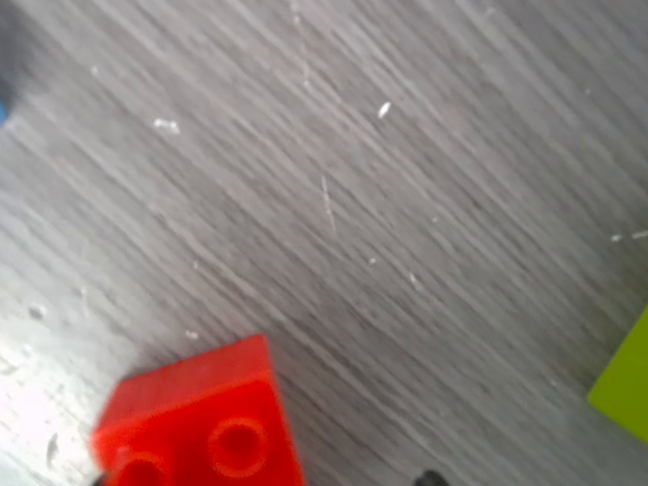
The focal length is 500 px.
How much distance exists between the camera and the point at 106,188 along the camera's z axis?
0.091 metres

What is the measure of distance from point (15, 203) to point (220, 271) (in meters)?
0.040

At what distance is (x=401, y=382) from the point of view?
0.351ft

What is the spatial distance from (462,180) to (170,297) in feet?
0.204

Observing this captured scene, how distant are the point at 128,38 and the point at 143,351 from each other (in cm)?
5.6

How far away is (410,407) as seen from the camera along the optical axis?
0.108 meters

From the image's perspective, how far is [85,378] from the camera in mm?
96

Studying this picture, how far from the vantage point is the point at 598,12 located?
0.335 feet

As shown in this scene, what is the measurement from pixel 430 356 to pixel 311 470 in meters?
0.033

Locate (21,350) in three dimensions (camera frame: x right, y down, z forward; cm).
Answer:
(-5.9, 1.9, 9.3)

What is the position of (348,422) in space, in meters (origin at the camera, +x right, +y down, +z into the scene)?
(0.004, 0.034, 0.106)

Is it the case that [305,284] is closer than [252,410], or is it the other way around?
[252,410]

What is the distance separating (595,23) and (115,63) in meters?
0.095

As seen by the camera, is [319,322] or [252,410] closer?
[252,410]

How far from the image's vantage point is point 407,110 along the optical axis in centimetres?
9.9

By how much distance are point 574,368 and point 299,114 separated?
77 millimetres

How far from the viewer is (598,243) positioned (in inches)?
4.31

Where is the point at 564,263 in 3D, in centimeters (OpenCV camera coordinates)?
(4.9, 0.4, 10.9)

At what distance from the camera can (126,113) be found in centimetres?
9.0

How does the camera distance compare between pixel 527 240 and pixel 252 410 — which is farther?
pixel 527 240

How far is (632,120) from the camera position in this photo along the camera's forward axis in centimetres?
10.7
